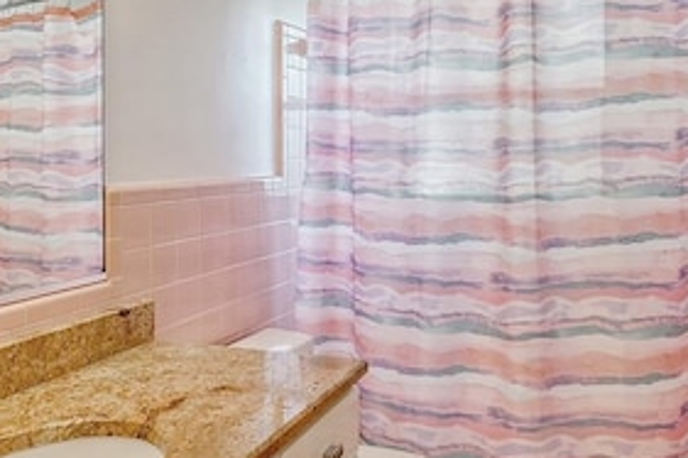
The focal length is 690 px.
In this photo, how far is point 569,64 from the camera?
6.39 feet

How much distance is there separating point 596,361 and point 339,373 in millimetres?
945

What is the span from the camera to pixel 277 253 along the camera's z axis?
2.37m

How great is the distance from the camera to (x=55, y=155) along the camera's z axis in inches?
58.4

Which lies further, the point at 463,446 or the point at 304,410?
the point at 463,446

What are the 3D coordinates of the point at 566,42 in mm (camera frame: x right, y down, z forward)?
(641, -544, 1946)

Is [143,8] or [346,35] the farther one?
[346,35]

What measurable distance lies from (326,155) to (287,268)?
1.42 ft

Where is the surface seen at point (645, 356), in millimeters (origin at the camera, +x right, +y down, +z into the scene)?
(839, 342, 2002)

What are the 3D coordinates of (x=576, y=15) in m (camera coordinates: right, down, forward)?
(0.67, -0.62, 1.93)

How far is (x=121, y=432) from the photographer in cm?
120

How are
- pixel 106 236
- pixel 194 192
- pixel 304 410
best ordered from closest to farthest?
1. pixel 304 410
2. pixel 106 236
3. pixel 194 192

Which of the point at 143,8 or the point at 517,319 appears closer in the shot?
the point at 143,8

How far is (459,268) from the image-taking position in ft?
7.03

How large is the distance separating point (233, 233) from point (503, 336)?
0.87 meters

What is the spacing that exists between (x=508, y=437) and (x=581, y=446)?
205 mm

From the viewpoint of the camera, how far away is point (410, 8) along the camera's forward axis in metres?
2.12

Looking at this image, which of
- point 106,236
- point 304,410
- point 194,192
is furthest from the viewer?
point 194,192

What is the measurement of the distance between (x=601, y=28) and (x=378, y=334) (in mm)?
1150

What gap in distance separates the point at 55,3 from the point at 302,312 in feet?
4.29

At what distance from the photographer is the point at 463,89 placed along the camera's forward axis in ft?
6.79

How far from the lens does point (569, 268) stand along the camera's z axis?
79.8 inches

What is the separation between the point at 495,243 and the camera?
2.09 m
